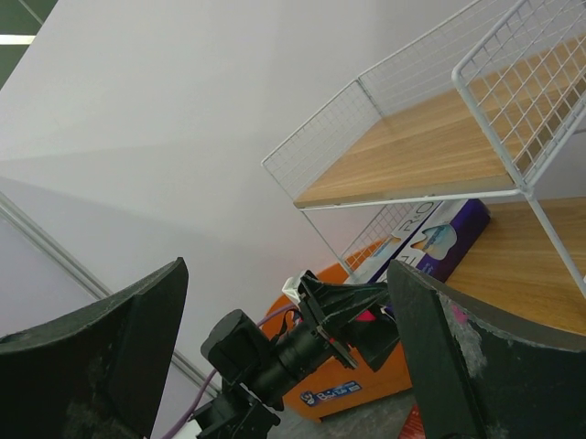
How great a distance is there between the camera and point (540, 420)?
0.202ft

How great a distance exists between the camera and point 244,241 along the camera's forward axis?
33.39 inches

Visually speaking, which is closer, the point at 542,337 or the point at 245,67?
the point at 542,337

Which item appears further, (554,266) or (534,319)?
(554,266)

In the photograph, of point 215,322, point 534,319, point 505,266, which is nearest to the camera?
point 534,319

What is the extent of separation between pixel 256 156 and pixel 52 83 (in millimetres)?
456

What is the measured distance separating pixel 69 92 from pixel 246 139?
1.284ft

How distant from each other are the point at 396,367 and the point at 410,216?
0.256 m

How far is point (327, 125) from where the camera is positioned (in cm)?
69.0

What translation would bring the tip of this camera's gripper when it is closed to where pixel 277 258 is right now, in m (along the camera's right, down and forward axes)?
(-0.030, 0.071, 0.707)

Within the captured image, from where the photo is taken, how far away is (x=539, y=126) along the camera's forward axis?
0.204 metres

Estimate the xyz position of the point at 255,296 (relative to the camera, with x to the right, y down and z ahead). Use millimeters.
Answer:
(-91, 198, 924)

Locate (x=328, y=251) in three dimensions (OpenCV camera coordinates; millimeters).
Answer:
(85, 73, 825)

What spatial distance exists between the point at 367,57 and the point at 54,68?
62.9 centimetres

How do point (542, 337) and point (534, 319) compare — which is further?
point (534, 319)

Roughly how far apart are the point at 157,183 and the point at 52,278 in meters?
0.412

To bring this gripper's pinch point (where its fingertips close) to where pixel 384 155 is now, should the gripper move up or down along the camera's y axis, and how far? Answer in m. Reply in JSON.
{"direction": "up", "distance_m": 0.089}

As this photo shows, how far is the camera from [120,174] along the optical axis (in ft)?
2.683

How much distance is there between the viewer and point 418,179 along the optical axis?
0.895 ft

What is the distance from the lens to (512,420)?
6.8 cm

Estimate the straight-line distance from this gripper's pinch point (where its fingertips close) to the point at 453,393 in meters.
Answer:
0.076

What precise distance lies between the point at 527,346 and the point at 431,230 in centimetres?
39.9

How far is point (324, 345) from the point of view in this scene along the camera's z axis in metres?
0.411

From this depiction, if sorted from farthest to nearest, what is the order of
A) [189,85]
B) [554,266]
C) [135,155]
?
[135,155] → [189,85] → [554,266]

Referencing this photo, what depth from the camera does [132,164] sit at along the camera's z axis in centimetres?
80.1

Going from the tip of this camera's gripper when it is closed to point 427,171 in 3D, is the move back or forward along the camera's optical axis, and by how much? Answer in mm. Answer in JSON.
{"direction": "forward", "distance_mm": 124}

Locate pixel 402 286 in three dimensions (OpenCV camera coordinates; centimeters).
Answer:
(4.1, 2.4, 13.1)
